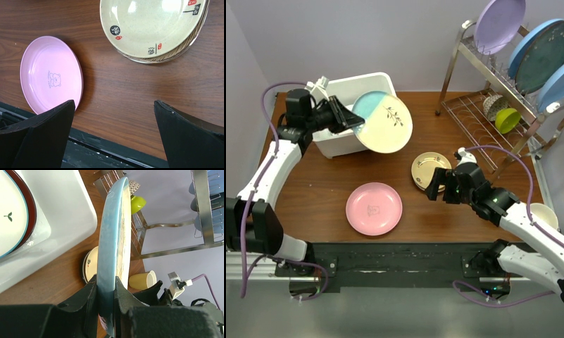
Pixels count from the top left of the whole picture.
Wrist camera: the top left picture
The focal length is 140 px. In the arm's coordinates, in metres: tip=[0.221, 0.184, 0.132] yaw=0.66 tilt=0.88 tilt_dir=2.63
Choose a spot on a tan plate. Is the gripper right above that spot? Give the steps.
Tan plate: at (150, 24)
Going straight down, the gripper lands at: (141, 90)
Gap right in the picture ≈ 0.020 m
Gap up in the picture ≈ 0.109 m
Picture right, in the arm's axes = (cos(yaw), sin(yaw)) = (cos(0.66), sin(0.66)) = (0.790, 0.613)
Picture up, in the arm's axes = (-sin(yaw), cos(yaw)) = (-0.613, 0.790)
Move = gap right · picture right + gap up · picture up = 0.020 · (0.790, 0.613) + 0.109 · (-0.613, 0.790) = (-0.051, 0.098) m
Target = tip + move = (0.221, 0.184) + (-0.051, 0.098) = (0.170, 0.282) m
Length of the move = √((-0.051)² + 0.098²) = 0.110 m
Lined up (within 0.02 m)? 0.110 ≥ 0.02, so no
